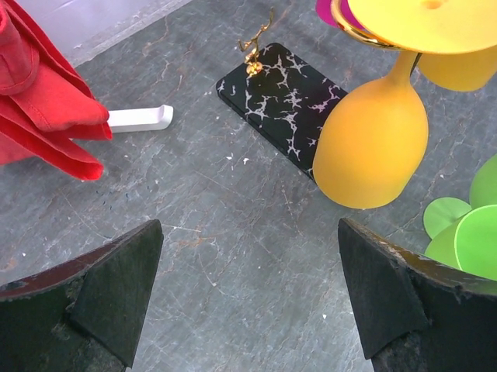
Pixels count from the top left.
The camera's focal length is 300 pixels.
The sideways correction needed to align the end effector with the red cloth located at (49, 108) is 7 inches left.
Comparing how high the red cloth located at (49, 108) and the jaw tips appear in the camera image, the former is higher.
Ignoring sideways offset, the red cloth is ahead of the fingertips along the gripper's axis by 6 inches.
